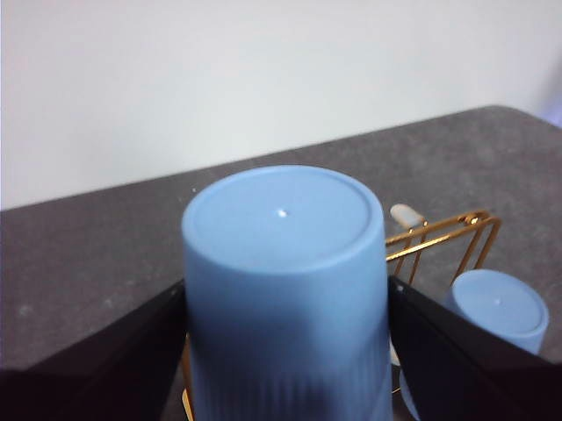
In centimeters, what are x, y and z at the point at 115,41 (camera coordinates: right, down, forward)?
(-21.2, -20.9, 49.3)

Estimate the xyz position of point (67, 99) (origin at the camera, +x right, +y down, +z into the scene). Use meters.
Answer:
(-0.277, -0.141, 0.505)

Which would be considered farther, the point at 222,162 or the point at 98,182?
the point at 222,162

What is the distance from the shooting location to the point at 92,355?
0.084m

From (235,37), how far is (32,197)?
35.9 centimetres

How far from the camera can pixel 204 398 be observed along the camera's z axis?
111mm

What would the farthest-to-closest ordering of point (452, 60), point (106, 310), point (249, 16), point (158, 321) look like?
point (452, 60) → point (249, 16) → point (106, 310) → point (158, 321)

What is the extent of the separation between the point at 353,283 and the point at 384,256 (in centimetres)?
1.6

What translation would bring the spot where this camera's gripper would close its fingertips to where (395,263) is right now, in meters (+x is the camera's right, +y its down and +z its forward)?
(0.135, 0.039, 0.366)

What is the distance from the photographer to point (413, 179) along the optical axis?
0.654m

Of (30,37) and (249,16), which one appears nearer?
(30,37)

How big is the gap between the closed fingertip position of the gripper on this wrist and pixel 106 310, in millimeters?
361

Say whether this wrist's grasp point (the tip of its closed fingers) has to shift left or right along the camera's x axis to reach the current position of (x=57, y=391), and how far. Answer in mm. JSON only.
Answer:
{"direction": "left", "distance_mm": 39}

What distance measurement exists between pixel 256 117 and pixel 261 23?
139 mm

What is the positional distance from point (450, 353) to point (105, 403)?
0.244 feet

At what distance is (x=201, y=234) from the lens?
9.8 cm

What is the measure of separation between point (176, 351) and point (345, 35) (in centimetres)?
61.7

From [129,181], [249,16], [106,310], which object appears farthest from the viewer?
[129,181]

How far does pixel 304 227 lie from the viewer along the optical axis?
9.9 cm

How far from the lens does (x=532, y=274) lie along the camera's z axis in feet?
1.610

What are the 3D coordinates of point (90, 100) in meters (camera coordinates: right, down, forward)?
(-0.254, -0.143, 0.518)

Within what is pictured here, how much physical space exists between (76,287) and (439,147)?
628 mm

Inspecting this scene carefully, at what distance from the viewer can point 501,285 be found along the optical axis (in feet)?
0.873

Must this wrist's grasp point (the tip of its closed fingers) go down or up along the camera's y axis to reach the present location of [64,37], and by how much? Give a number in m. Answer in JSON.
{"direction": "up", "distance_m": 0.230}

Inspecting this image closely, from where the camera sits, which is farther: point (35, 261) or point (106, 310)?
point (35, 261)

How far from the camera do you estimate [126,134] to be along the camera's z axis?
56.4cm

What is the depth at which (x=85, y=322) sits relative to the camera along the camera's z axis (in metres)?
0.414
